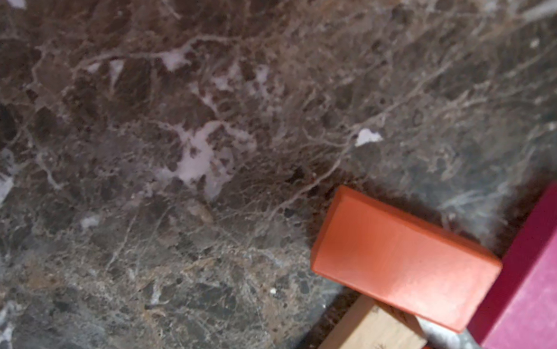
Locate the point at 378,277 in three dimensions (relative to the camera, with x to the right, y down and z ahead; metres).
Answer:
(0.036, 0.035, 0.112)

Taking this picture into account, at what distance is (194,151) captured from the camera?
12.5 centimetres

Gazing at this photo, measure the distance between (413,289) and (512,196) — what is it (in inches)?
1.93

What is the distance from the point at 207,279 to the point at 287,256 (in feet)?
0.118

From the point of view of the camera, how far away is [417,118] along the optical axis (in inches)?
4.48

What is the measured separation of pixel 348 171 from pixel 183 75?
69mm

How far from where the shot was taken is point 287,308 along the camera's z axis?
13.3cm

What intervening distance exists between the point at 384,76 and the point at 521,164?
5.8cm

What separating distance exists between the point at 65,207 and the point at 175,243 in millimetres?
49

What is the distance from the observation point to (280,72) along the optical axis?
11.6 cm

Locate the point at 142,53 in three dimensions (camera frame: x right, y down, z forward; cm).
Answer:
(-4.9, -4.1, 12.1)

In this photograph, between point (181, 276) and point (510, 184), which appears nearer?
point (510, 184)

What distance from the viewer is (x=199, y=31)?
0.117 metres

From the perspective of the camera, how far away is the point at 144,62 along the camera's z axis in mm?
122

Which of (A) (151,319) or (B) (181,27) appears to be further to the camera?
(A) (151,319)

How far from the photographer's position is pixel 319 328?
134 mm

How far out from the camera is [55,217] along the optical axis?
138 mm

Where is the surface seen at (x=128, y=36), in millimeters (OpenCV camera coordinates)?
(-54, -46, 121)

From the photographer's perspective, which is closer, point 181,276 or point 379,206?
point 379,206

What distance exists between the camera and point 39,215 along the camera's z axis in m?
0.139

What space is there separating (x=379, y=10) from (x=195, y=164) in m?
0.083
